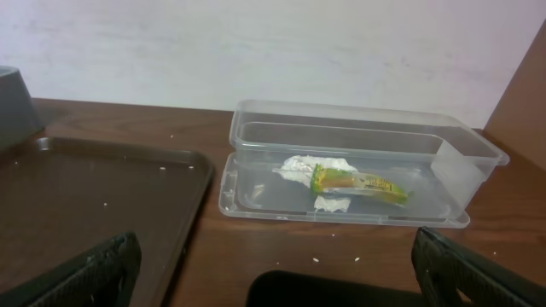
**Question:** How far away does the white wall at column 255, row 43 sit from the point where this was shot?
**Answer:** 52.7 centimeters

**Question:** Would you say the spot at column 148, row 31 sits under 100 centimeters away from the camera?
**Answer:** yep

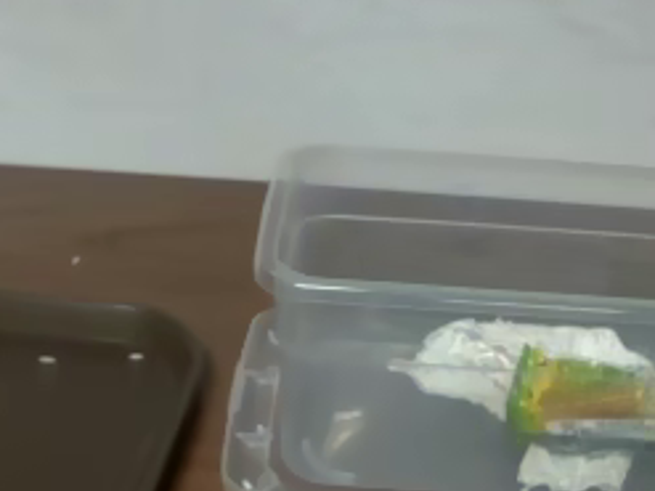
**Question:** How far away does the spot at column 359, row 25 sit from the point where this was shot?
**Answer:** 55.6 centimeters

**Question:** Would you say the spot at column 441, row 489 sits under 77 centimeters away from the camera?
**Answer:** yep

